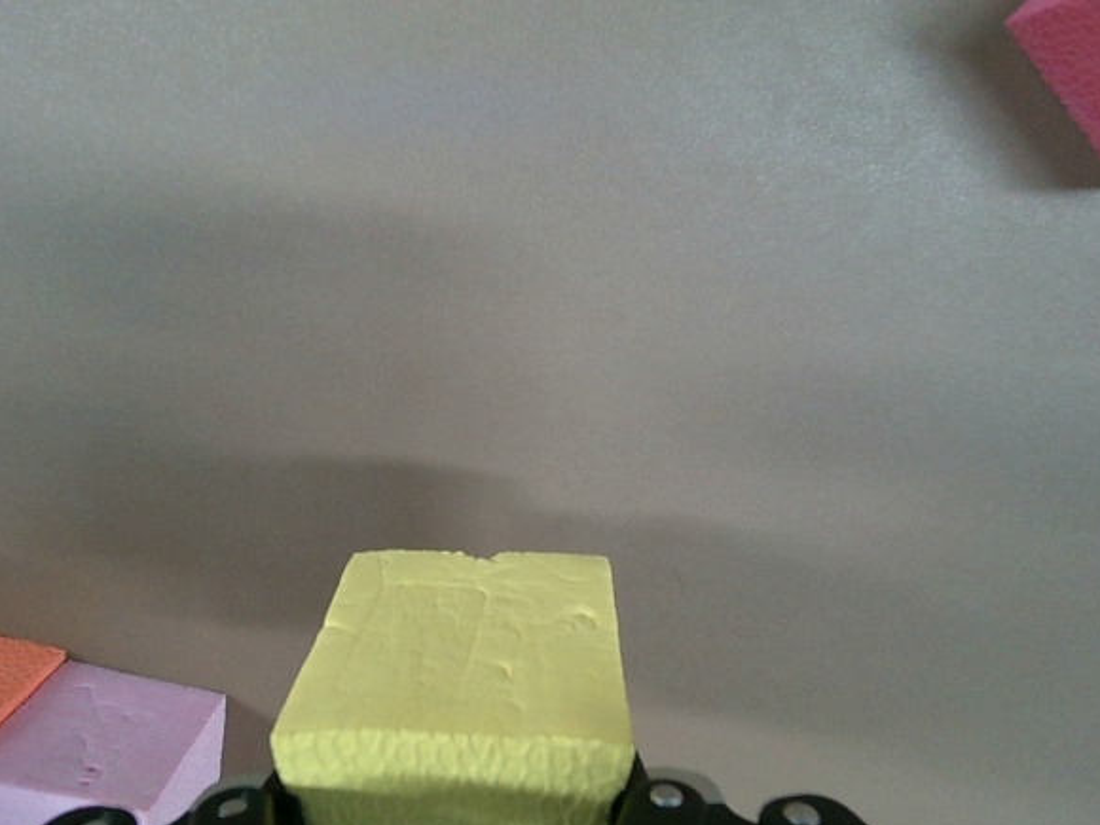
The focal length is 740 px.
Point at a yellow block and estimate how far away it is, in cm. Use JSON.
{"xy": [452, 738], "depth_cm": 11.0}
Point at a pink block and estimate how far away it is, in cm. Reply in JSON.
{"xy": [103, 738], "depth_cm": 25.0}
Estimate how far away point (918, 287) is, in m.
0.220
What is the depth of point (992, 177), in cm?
20.8
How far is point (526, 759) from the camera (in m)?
0.111
